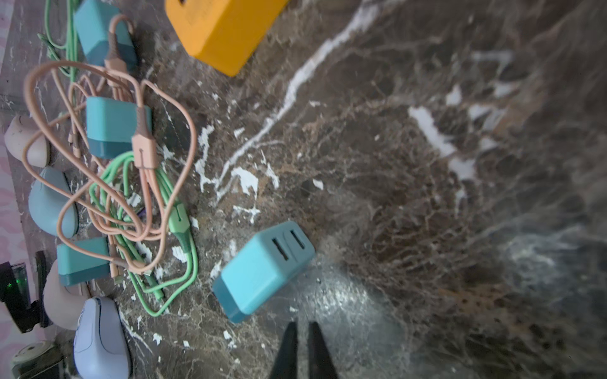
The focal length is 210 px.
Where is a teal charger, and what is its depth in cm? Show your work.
Position in the image: (263, 272)
Edges: (242, 247), (278, 290)
Span in pixels = sqrt((278 - 242)^2 + (290 - 247)^2) = 56 px
True span ≈ 2.6 cm
Distance = focal length * true span / span in pixels = 210 * 2.6 / 56 = 9.8 cm
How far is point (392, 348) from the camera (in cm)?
11.3
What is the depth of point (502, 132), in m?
0.086
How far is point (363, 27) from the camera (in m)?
0.108
